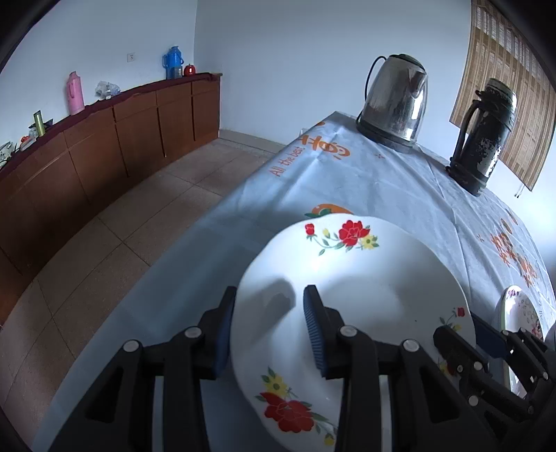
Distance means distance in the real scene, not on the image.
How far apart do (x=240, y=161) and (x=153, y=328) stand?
1.929 m

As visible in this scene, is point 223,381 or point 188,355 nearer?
point 188,355

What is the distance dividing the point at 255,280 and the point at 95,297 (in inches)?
49.21

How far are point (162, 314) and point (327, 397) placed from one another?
4.49 inches

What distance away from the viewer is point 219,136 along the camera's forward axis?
7.318ft

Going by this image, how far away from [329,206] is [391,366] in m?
0.178

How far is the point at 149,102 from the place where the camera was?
121.6 centimetres

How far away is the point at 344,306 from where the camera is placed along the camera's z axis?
0.138 meters

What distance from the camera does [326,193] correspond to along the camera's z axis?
237mm

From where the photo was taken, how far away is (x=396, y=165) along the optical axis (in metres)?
0.351

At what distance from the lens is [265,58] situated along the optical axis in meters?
1.488

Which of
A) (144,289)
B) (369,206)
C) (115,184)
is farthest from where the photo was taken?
(115,184)

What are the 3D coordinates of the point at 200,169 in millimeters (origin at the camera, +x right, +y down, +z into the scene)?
(-675, -501, 1736)

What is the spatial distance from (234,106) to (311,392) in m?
2.332

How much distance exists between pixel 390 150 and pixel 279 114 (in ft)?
5.501

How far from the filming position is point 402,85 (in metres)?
0.338

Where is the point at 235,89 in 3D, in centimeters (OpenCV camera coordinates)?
(-42.0, -138.8, 181.3)

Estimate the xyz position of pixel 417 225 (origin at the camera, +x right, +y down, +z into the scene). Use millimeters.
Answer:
(174, -3, 225)

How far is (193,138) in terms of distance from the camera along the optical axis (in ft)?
6.211

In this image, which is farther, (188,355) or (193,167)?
(193,167)

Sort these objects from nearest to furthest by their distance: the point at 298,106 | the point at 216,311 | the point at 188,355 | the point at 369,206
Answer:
the point at 188,355 → the point at 216,311 → the point at 369,206 → the point at 298,106

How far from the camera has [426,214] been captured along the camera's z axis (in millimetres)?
247
